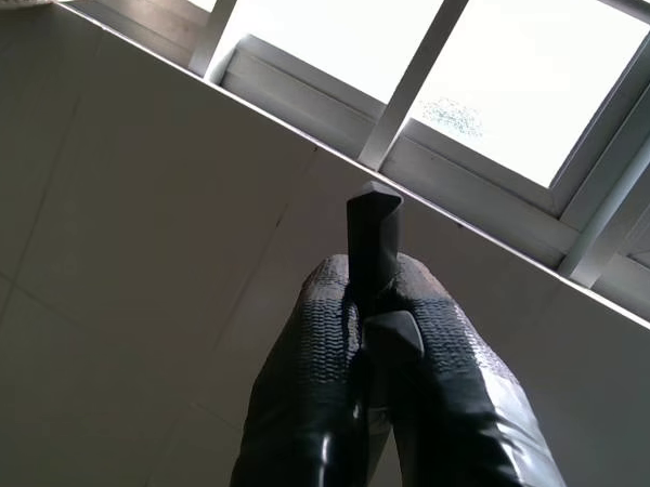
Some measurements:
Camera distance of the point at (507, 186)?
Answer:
38.6 cm
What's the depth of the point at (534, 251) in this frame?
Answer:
38.4 cm
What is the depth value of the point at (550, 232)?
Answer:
37.9 cm
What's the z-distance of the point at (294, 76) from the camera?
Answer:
40.8 cm
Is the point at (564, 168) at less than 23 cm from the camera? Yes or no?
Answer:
no
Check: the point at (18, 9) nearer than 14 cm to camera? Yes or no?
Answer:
no
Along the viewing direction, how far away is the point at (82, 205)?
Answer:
37.9 cm
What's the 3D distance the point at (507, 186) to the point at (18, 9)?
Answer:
42.9 cm
